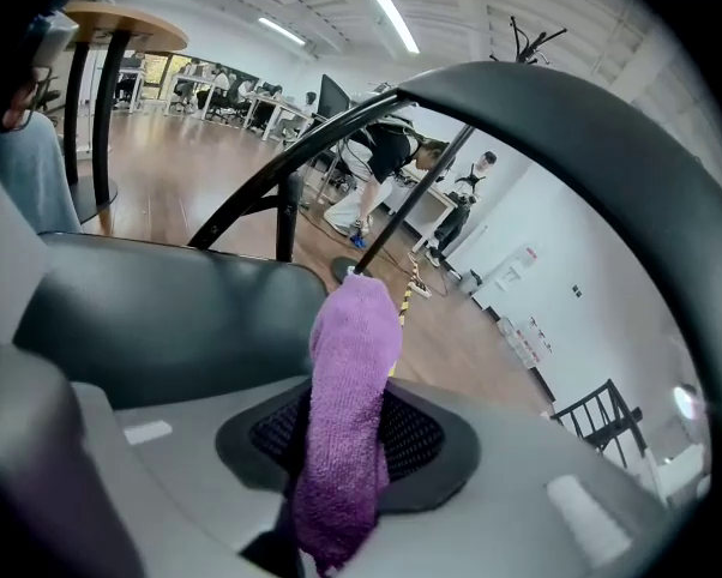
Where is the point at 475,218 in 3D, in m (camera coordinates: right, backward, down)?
(1.691, -2.333, -1.024)

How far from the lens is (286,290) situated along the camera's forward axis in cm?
17.7

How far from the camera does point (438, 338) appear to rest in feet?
3.72

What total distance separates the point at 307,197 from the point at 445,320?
1.60 meters

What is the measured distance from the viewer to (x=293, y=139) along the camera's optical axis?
2927mm

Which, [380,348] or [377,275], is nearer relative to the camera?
[380,348]

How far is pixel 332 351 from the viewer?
0.08m

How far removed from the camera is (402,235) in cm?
240.5

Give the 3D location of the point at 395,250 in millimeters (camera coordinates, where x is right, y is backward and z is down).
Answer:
(351, -1818, -399)

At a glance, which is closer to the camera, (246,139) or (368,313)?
(368,313)

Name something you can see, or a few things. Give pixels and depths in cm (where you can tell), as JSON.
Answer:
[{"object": "seat", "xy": [162, 315]}, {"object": "cloth", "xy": [344, 434], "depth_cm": 6.8}]

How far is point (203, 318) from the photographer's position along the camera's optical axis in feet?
0.35

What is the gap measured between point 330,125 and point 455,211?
2.21 m

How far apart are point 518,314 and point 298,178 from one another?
129.37 inches

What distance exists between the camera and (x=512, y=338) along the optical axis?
2310 mm

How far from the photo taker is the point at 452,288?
7.065 feet

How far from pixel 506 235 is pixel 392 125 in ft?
7.31

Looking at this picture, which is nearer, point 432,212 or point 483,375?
point 483,375
